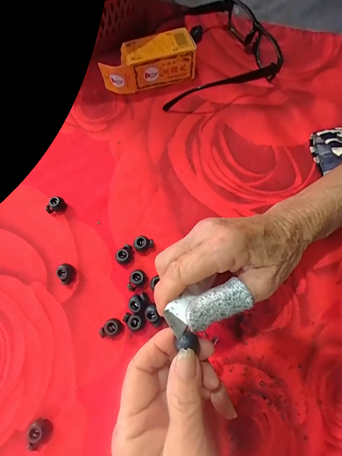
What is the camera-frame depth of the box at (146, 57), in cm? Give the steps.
Edge pixels: (100, 73), (196, 49)
Real span across the view ≈ 12.0 cm
Span in pixels = √((196 − 100)² + (73 − 49)²) = 99 px
Focal length ≈ 250 px
Depth = focal length × real span / span in pixels = 250 × 12.0 / 99 = 30.3 cm
